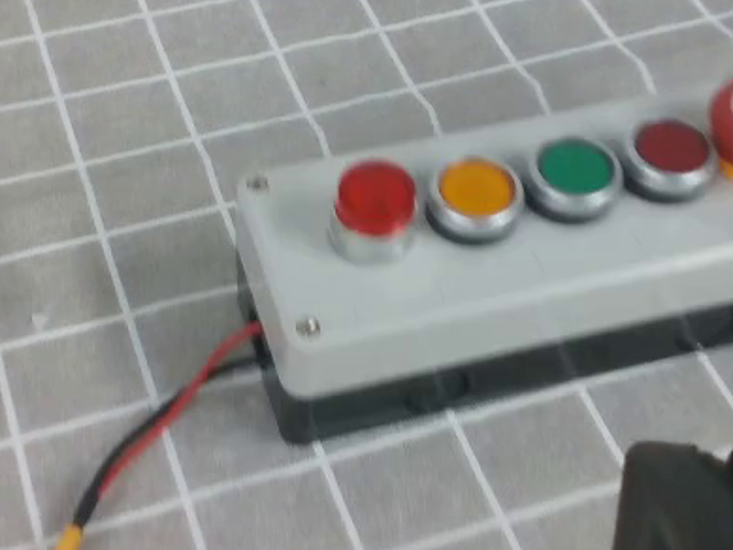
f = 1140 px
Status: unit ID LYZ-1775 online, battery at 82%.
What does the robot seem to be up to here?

It may be about to press or handle something on the push-button control box, though no contact is visible in this view.

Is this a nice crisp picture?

No, it's evenly lit but rather soft and blurry.

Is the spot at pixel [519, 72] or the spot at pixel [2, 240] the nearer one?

The spot at pixel [2, 240]

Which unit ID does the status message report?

The status message reports unit ID LYZ-1775.

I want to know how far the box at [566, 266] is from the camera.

0.358 meters

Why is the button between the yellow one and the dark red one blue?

It isn't blue; the button between those two is green.

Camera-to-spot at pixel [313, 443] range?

0.388 meters

